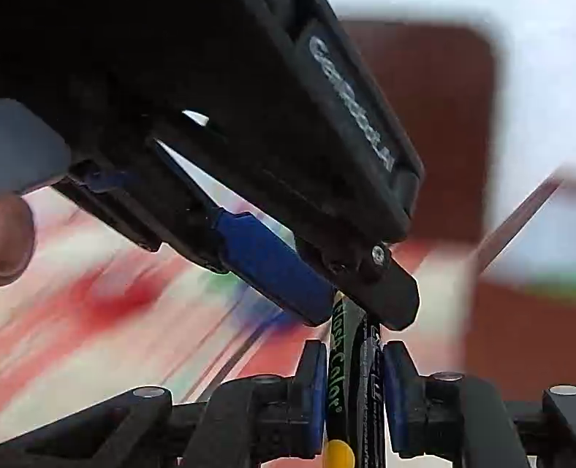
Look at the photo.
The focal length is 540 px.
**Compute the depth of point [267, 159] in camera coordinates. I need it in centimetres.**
~10.8 cm

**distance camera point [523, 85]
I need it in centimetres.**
~48.9 cm

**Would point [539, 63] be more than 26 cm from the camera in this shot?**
yes

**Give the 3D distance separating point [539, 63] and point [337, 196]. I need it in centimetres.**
~46.4 cm

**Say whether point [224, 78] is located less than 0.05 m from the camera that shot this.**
no

